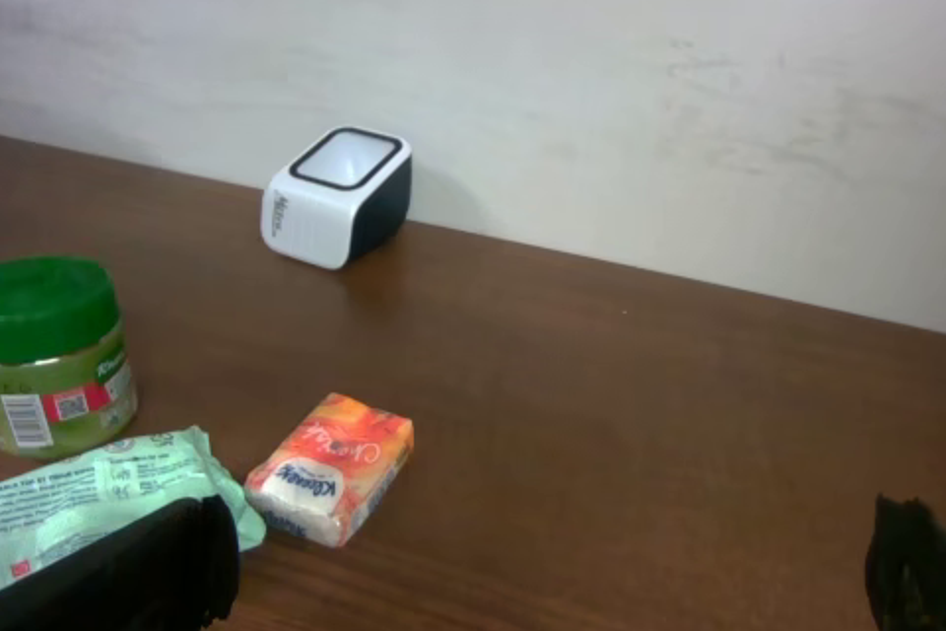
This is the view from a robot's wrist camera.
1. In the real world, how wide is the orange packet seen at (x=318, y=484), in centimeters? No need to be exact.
8
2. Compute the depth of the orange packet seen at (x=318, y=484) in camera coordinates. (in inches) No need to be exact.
12
